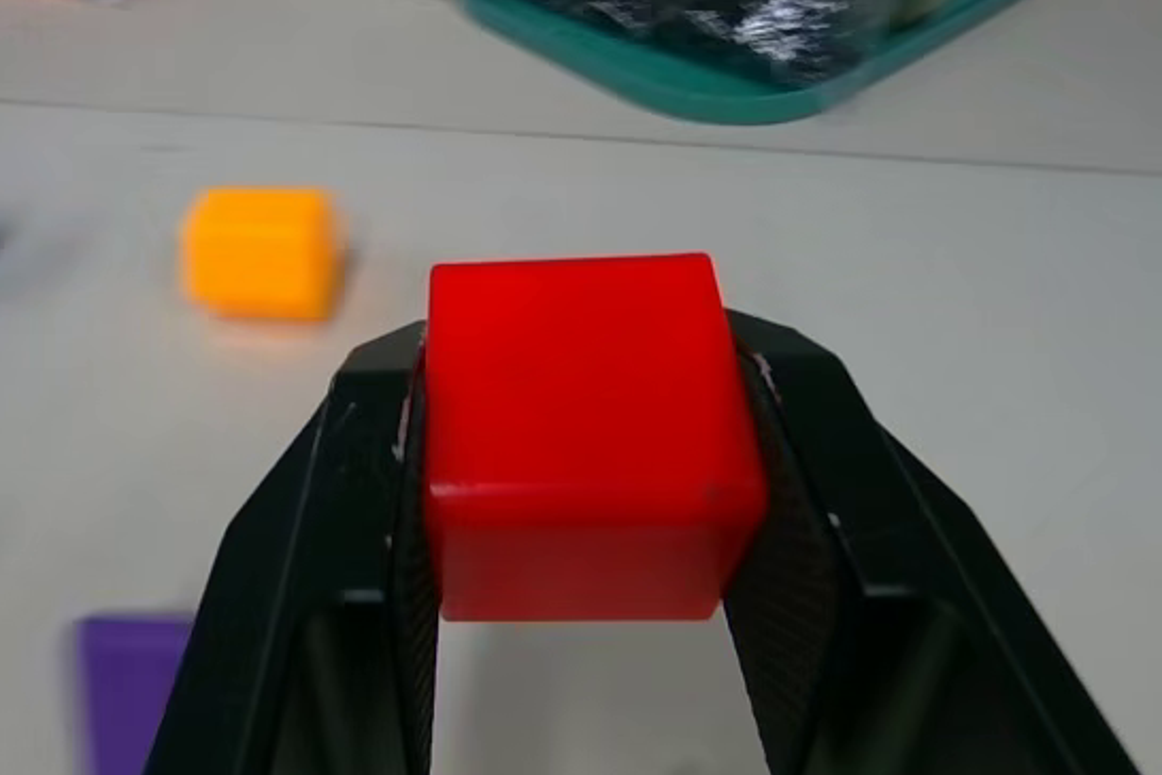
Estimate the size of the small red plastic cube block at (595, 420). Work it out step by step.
True size ≈ 3.6 cm
Opposite edges: (595, 260), (595, 618)
Size in the image = 618 - 260 = 358 px
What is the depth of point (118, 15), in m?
0.38
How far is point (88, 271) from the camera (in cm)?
22.9
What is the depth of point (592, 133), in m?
0.29
